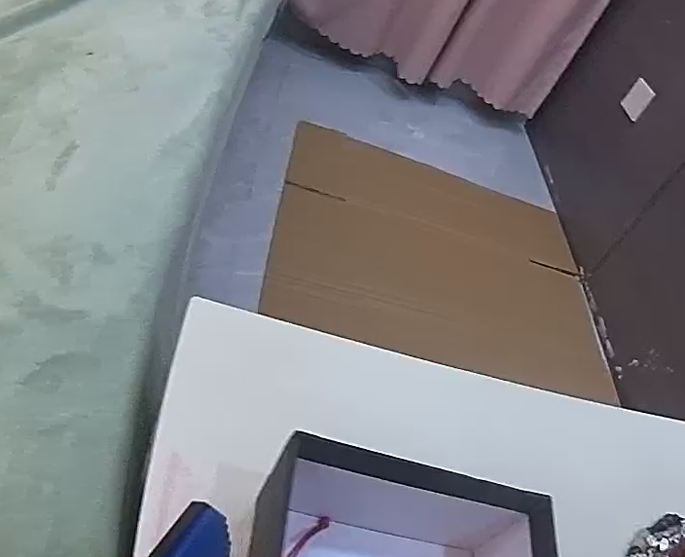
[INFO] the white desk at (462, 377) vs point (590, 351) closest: white desk at (462, 377)
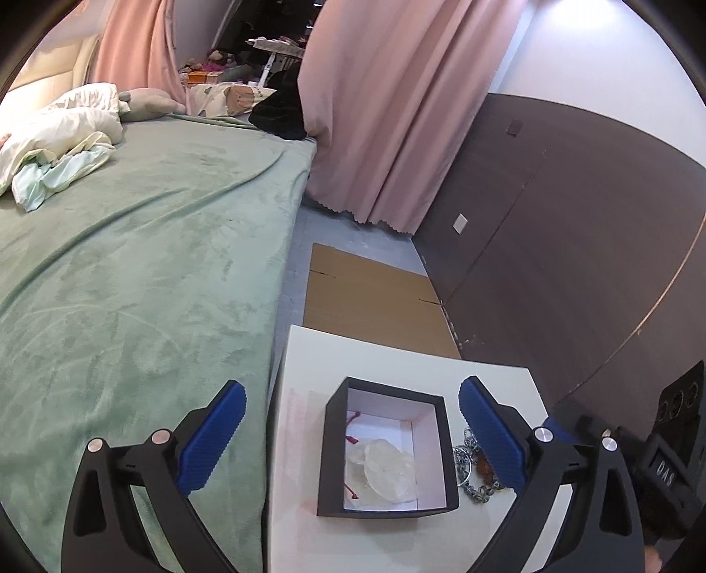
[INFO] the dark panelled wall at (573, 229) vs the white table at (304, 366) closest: white table
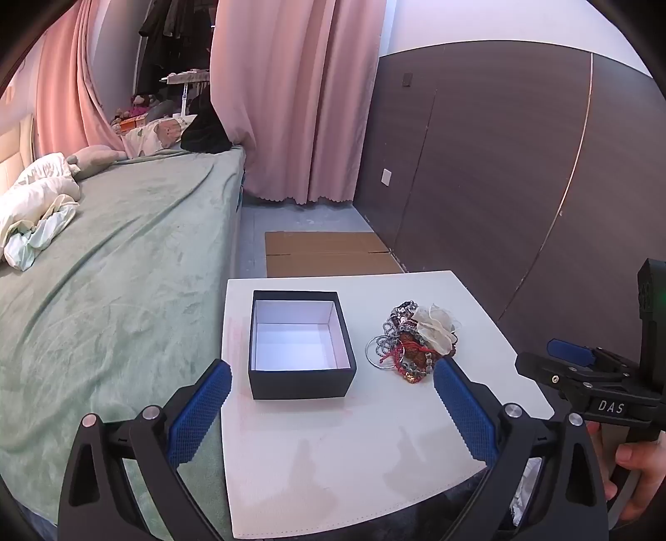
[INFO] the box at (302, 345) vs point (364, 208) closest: box at (302, 345)
